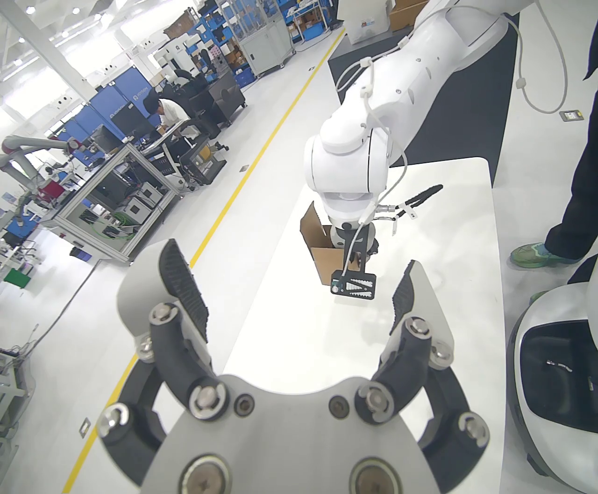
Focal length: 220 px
Q1. Say the depth of the point at (500, 239). (Unit: feet) No need to be exact. Use a full sentence.
A1. The z-distance from the camera to the point at (500, 239) is 4ft.

Q2. Say the depth of the point at (71, 384). (Unit: feet) No need to be exact. Use a full sentence.
A2. The z-distance from the camera to the point at (71, 384) is 6ft.

